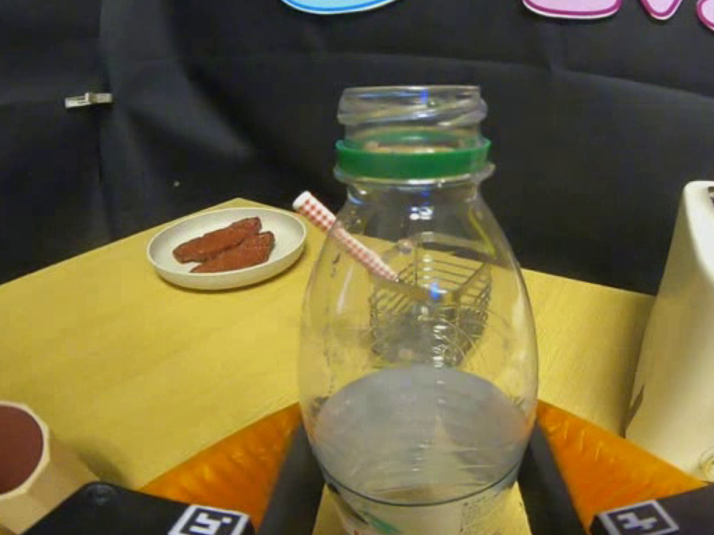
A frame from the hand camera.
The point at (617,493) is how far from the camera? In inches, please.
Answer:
It's 3 in away.
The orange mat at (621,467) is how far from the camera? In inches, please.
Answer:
It's 3 in away.
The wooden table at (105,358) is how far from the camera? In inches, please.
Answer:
It's 16 in away.
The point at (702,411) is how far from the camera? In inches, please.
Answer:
It's 7 in away.
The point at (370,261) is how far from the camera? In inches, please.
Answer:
It's 4 in away.
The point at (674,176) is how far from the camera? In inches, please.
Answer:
It's 16 in away.
